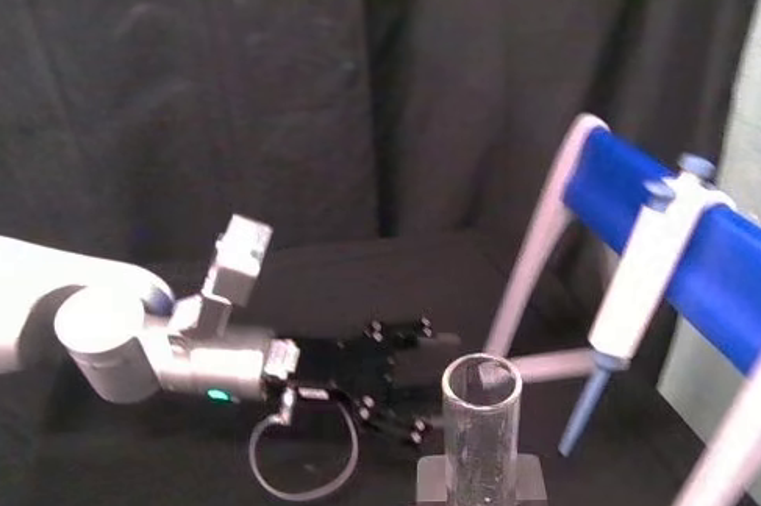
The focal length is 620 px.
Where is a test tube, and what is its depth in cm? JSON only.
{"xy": [483, 384], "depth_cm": 13.8}
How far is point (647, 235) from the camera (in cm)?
38.2
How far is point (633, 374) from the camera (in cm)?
66.4
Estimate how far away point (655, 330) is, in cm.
99.3
